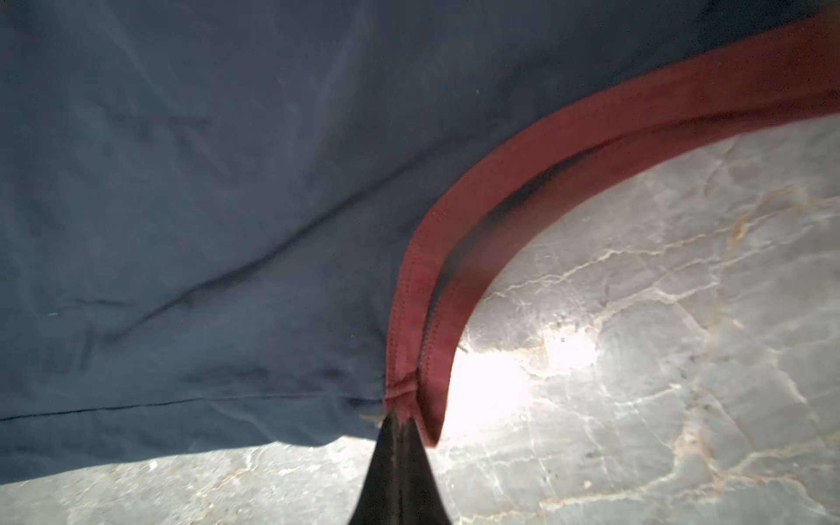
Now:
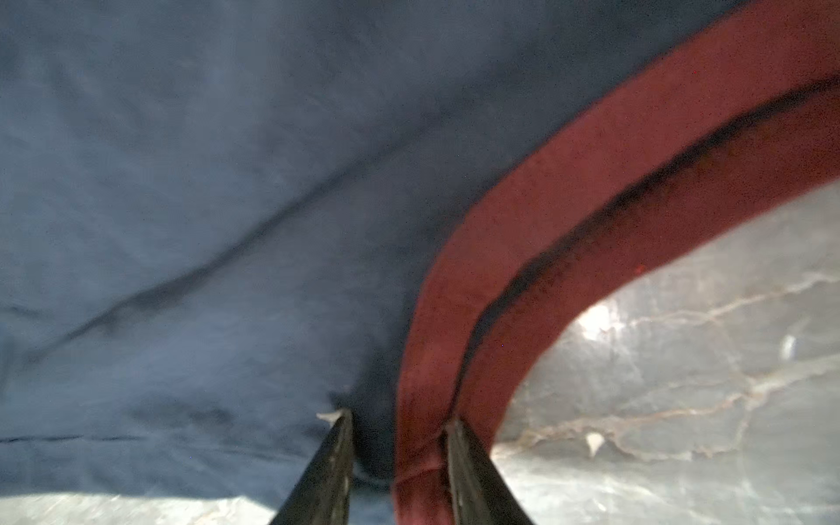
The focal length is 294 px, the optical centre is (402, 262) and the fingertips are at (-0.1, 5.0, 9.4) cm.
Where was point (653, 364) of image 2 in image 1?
[540, 309]
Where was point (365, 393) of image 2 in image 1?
[365, 340]
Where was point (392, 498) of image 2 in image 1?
[383, 406]
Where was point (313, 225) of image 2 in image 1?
[334, 229]
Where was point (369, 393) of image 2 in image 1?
[368, 340]
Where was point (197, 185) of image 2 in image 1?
[264, 205]
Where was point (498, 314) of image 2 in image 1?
[447, 281]
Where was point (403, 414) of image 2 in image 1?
[390, 355]
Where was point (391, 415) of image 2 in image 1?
[382, 359]
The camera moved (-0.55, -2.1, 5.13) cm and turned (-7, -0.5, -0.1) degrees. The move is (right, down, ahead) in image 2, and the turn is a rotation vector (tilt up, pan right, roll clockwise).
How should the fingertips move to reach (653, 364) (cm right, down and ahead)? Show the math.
In image 1: (540, 309)
Lens distortion: small
With the camera's turn undone = (540, 309) rotated by (7, 0.5, 0.1) degrees = (541, 273)
Disparity in x = 541 - 653 = -112 px
Pixels from centre = 541 - 402 = 139 px
Depth = (focal length * move right - pixels from centre * move ahead) / disparity = (294 * (-0.55) - 139 * 5.13) / (-112) = (-161.7 - 713.07) / (-112) = -874.77 / (-112) = 7.8 cm
Right of the camera ≈ 6.7 cm
Down from the camera ≈ 2.5 cm
Offset = (right, down, depth) - fingertips = (6.7, 2.5, 7.8) - (-0.1, 5.0, 9.4) = (6.8, -2.5, -1.6) cm
Is that point where the fingertips would close? no
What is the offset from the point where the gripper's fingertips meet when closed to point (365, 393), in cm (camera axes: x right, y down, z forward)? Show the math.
In image 1: (365, 340)
Lens distortion: small
With the camera's turn undone = (365, 340) rotated by (7, 0.5, 0.1) degrees = (368, 302)
Disparity in y = 302 - 393 = -91 px
Pixels from centre = 302 - 262 = 40 px
Depth = (focal length * move down - pixels from centre * move ahead) / disparity = (294 * (-2.1) - 40 * 5.13) / (-91) = (-617.4 - 205.2) / (-91) = -822.6 / (-91) = 9.0 cm
Right of the camera ≈ -1.1 cm
Down from the camera ≈ 3.8 cm
Offset = (right, down, depth) - fingertips = (-1.1, 3.8, 9.0) - (-0.1, 5.0, 9.4) = (-1.0, -1.2, -0.4) cm
Is that point where the fingertips would close? maybe
